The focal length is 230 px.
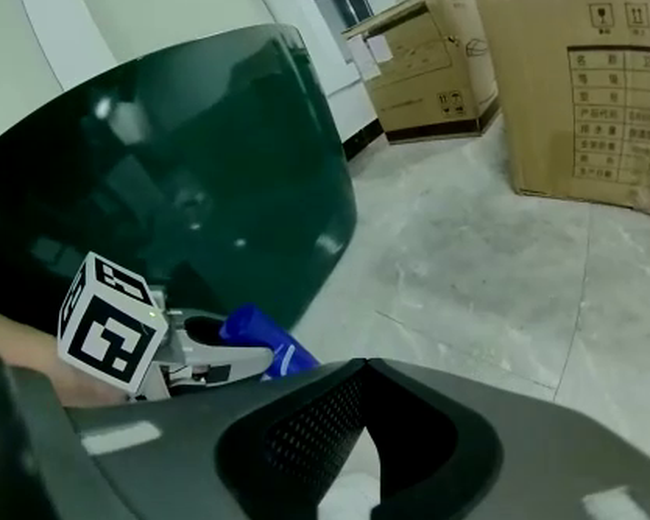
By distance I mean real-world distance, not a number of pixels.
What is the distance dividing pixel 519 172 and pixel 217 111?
0.563 metres

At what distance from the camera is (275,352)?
0.261 meters

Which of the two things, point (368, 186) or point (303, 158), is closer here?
point (303, 158)

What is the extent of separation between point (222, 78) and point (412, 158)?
69.8 centimetres

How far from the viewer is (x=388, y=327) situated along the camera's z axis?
0.391 metres

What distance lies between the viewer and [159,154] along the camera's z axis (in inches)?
10.88

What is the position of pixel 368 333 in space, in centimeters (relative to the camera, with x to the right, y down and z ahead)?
(7.5, 13.3, 40.6)

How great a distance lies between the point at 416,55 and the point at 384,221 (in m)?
0.588

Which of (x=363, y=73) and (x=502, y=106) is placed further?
(x=363, y=73)

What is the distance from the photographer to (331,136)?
1.618ft

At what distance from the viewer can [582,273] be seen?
0.767 feet

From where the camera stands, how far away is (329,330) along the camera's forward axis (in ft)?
1.513

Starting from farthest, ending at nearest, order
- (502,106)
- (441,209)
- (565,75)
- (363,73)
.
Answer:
(363,73)
(441,209)
(502,106)
(565,75)

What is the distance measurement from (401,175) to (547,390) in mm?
710

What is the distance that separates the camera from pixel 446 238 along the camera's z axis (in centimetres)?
44.4

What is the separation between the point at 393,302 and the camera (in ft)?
1.376

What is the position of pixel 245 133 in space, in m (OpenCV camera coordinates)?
(-0.134, -0.200, 0.352)

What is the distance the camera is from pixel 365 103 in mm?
1086

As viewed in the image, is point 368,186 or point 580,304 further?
point 368,186

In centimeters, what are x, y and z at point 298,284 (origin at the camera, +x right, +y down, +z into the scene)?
(-5.7, 5.1, 50.6)

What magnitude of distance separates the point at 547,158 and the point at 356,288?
468 millimetres

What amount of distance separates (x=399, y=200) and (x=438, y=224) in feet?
0.601

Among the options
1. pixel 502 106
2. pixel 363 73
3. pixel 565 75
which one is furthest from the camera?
pixel 363 73
